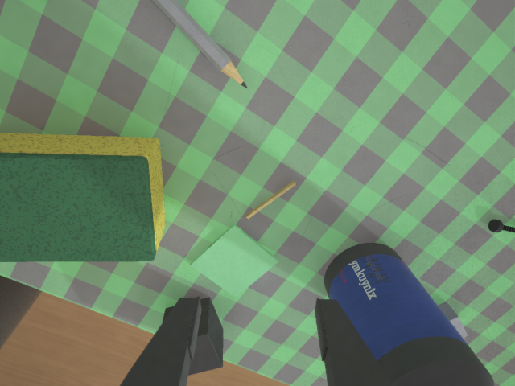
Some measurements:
the sponge at <80, 198> sideways distance from gripper (cm; positive means right)	-9
side shift to align with the pencil (cm; use signs: + is right)	-3
approach-axis distance from the fingertips to the driver bit (cm)	10
